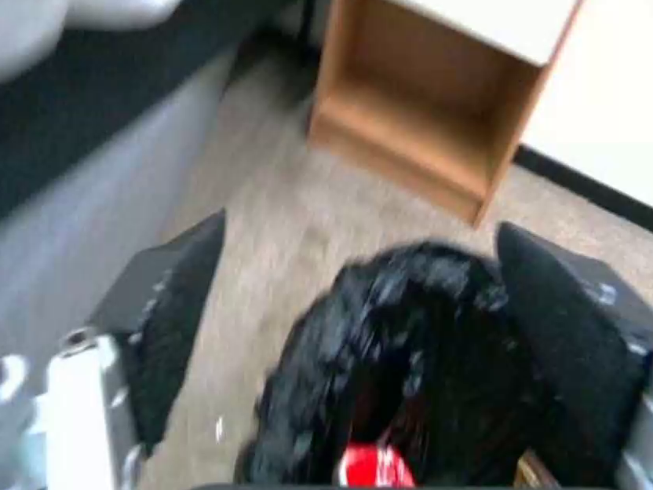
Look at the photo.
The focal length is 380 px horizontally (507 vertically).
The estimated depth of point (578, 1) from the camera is 0.574 meters.
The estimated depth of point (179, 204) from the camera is 0.636 meters.
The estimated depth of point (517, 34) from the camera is 0.622 meters.
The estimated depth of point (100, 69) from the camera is 0.332 meters.
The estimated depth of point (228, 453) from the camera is 0.436 meters.
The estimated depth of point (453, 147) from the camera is 0.854 meters.
